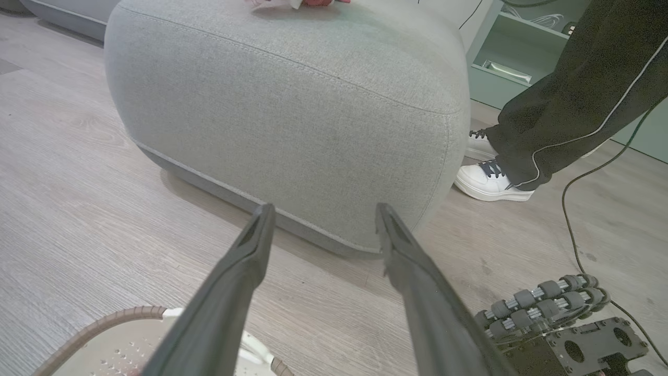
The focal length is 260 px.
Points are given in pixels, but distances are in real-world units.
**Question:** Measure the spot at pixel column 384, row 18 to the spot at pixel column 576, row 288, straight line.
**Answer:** 0.481 meters

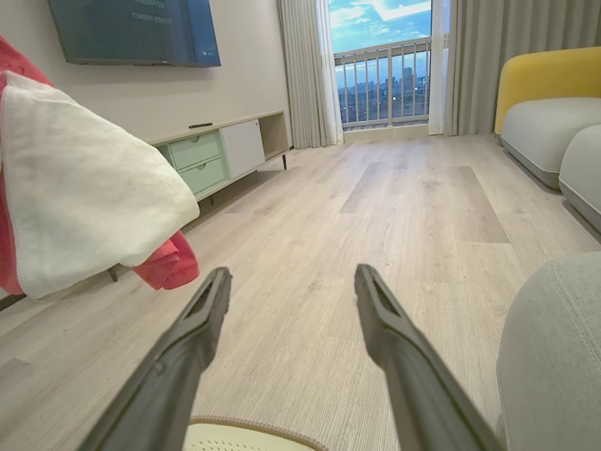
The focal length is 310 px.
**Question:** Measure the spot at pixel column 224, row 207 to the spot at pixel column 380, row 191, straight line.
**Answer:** 0.994 meters

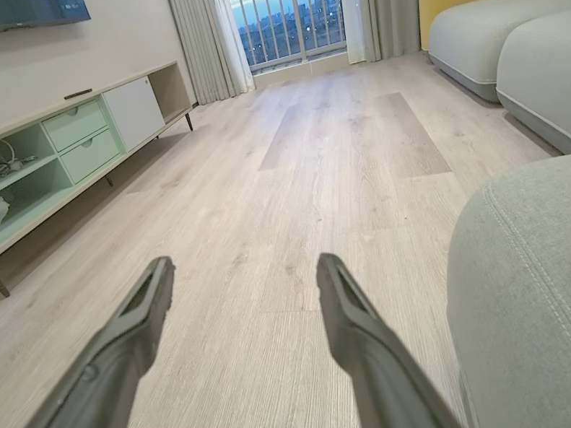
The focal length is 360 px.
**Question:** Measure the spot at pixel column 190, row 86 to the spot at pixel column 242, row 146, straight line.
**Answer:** 1.972 meters

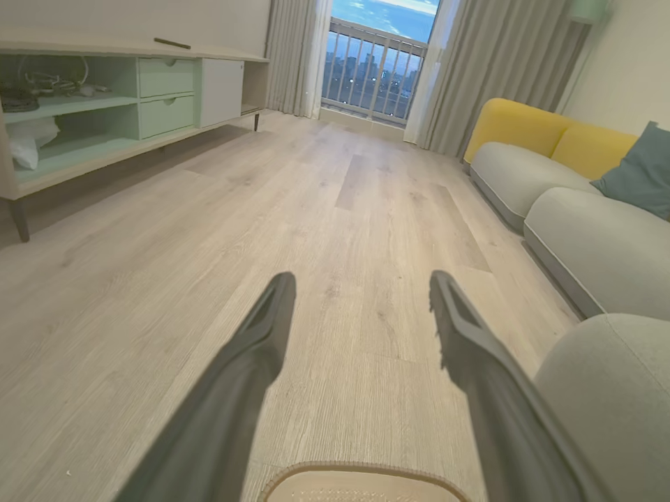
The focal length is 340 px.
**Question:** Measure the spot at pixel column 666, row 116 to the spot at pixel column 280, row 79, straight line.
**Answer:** 3.206 meters

